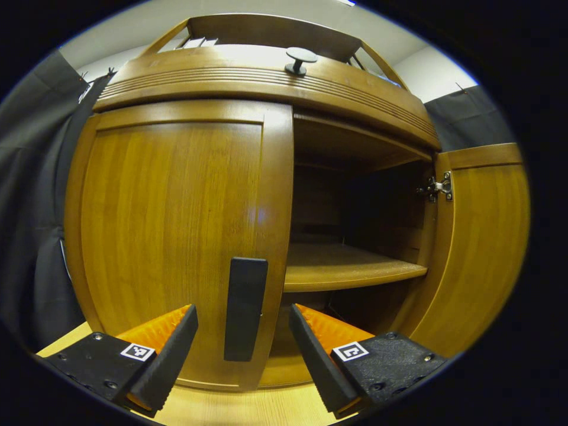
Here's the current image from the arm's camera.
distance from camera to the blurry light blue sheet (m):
no blurry light blue sheet in view
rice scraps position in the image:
can't see any rice scraps
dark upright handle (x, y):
(245, 307)
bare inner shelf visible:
yes
